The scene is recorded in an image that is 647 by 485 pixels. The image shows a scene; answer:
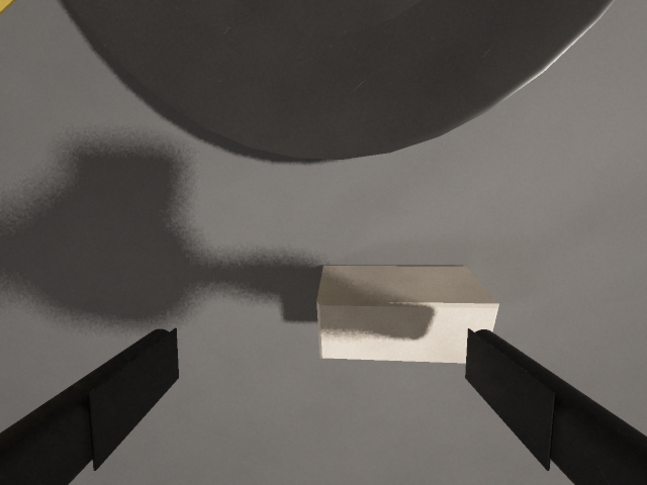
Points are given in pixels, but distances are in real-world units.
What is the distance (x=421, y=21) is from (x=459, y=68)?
0.024 metres

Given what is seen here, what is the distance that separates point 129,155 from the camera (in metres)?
0.141

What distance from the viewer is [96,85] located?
129 mm

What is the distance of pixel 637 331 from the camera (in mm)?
153

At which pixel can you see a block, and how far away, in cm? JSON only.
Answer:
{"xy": [400, 312], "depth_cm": 11.8}

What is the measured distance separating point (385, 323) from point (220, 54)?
0.436 ft

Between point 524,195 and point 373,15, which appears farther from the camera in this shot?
point 524,195

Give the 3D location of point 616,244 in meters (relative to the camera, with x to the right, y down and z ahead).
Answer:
(0.148, 0.001, 0.136)

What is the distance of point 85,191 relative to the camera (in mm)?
151

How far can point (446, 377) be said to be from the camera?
177mm

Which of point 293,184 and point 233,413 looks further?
point 233,413

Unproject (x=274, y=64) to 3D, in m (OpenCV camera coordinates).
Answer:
(-0.020, -0.073, 0.111)

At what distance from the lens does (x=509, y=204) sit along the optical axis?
13.3 centimetres

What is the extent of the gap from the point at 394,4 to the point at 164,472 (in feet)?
1.244

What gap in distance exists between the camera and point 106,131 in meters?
0.137

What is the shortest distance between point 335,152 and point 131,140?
108 mm

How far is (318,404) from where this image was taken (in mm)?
197

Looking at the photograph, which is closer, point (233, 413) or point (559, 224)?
point (559, 224)
